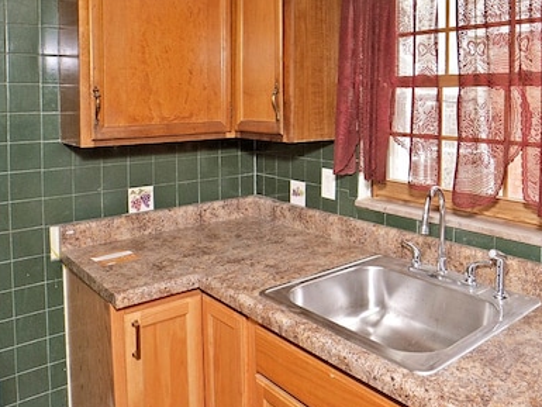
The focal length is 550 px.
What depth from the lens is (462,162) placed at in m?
1.62

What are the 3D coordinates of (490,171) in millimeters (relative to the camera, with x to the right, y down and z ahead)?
(655, -96, 1562)

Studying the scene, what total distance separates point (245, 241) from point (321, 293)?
0.52 m

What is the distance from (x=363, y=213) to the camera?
2.02m

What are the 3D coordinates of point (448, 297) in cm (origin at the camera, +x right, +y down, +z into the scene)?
(52, 28, 157)

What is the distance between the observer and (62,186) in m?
2.12

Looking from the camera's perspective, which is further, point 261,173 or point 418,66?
point 261,173

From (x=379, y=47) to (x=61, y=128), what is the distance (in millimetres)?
1189

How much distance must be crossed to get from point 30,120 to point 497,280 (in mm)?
1659

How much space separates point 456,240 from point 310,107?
28.4 inches

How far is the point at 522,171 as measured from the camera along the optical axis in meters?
1.48

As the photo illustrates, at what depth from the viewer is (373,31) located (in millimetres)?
1852

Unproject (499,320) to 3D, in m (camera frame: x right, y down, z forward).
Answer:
(0.57, 0.29, 1.32)

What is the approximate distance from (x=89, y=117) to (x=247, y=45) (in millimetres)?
639

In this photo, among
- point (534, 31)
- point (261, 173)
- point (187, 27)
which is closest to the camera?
point (534, 31)

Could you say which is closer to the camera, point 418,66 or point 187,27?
point 418,66

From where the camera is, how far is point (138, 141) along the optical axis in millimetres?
2018

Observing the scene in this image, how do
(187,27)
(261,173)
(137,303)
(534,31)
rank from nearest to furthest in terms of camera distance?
(534,31), (137,303), (187,27), (261,173)

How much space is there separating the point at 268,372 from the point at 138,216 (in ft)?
3.25

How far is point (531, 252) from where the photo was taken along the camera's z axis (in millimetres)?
1485

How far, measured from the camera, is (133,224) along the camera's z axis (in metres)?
2.26

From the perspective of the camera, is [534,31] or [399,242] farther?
[399,242]

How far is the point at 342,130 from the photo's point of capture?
199cm
